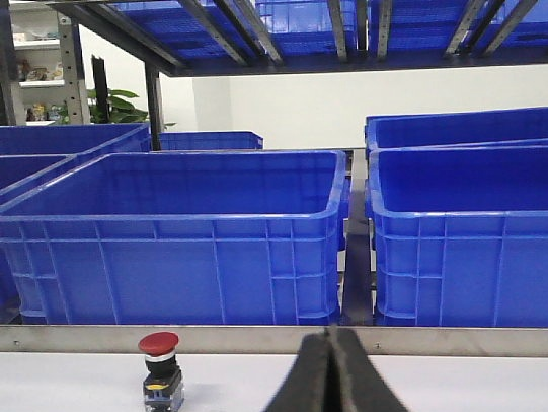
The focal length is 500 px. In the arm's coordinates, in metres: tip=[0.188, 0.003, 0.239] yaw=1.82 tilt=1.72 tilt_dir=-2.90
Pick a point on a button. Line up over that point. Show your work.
Button: at (161, 371)
Going straight down, the gripper lands: below the picture
Offset right in the picture ≈ -0.172 m
Offset up in the picture ≈ 0.343 m
Picture right, in the arm's axes = (cos(yaw), sin(yaw)) = (cos(1.82), sin(1.82)) = (-0.247, 0.969)
Picture up, in the arm's axes = (-sin(yaw), cos(yaw)) = (-0.969, -0.247)
Move = offset right × picture right + offset up × picture up = -0.172 × (-0.247, 0.969) + 0.343 × (-0.969, -0.247) = (-0.290, -0.251) m
Goal = tip + move = (0.188, 0.003) + (-0.290, -0.251) = (-0.102, -0.248) m
Distance to move = √((-0.290)² + (-0.251)²) = 0.384 m
Lined up to begin with (within 0.02 m)? 0.384 ≥ 0.02, so no
